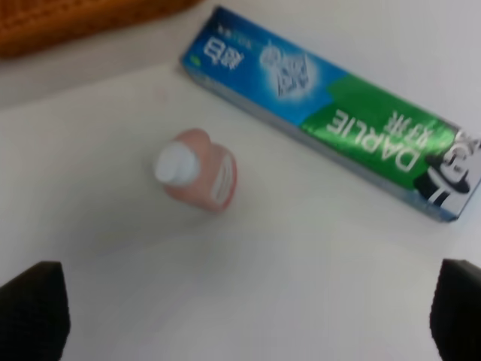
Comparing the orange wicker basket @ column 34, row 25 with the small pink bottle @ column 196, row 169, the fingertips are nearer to the small pink bottle.
